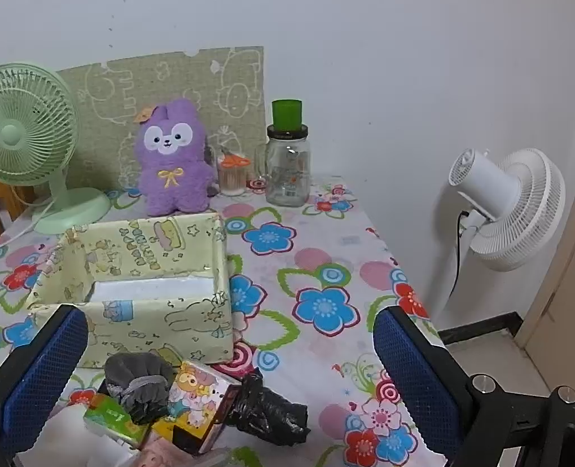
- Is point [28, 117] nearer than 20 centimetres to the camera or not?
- no
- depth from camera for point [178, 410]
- That's 25.0 centimetres.
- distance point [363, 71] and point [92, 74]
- Somewhere around 56.0 centimetres.
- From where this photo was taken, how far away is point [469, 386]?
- Its depth is about 7.2 centimetres.
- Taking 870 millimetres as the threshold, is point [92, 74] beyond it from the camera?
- no
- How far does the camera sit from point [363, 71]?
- Roughly 65.6 centimetres from the viewpoint.
